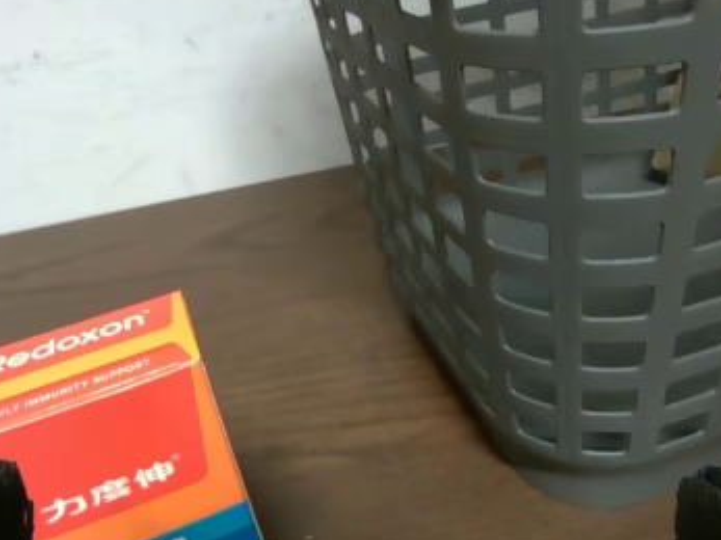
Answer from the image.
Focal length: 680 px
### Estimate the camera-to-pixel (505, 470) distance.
308 millimetres

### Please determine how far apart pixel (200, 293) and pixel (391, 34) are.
302 millimetres

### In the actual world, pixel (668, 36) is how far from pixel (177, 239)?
458 millimetres

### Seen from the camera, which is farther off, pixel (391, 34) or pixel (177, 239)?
Pixel (177, 239)

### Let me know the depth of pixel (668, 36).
153 millimetres

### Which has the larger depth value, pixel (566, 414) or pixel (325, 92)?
Pixel (325, 92)

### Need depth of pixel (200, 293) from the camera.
477 millimetres

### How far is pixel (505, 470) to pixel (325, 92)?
397 millimetres

